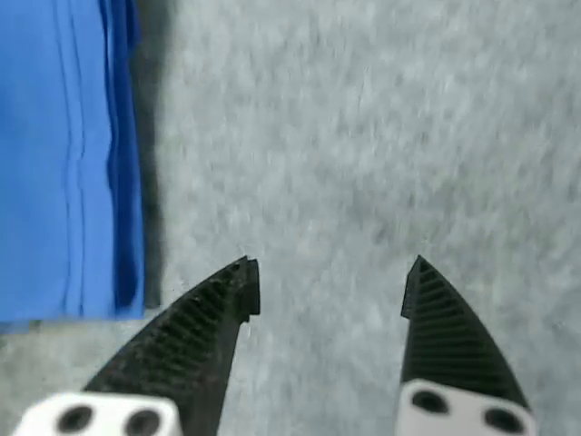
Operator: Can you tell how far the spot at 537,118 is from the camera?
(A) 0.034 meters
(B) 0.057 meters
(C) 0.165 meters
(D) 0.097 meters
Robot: C
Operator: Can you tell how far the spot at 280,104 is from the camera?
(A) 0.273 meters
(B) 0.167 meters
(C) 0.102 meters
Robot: B
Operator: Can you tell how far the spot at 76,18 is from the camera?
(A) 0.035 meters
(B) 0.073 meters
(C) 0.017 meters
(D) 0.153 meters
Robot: D
